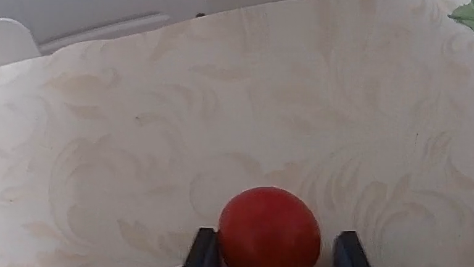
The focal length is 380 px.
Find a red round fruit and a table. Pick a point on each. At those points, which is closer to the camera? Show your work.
Red round fruit: at (269, 235), depth ≈ 10.6 cm
Table: at (343, 87), depth ≈ 17.1 cm
Comparison: 10.6 < 17.1
Closer to the camera: red round fruit
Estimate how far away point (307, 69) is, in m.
0.18
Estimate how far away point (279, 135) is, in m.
0.16
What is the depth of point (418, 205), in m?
0.14
